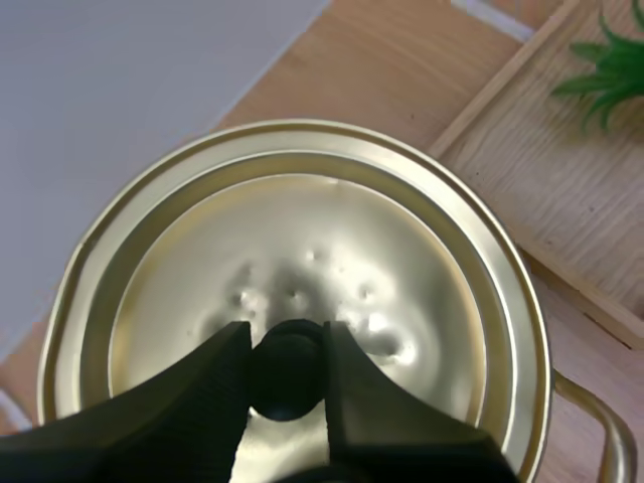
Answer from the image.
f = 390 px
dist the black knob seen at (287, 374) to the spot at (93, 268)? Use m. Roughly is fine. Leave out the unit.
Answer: 0.09
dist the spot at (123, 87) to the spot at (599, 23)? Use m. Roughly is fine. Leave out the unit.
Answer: 0.36
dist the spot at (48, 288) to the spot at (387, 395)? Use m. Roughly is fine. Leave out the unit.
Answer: 0.32
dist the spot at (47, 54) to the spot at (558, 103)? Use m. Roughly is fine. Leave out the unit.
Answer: 0.43
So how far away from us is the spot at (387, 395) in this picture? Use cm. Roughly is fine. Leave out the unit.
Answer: 7
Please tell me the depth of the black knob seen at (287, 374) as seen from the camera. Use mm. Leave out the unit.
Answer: 115
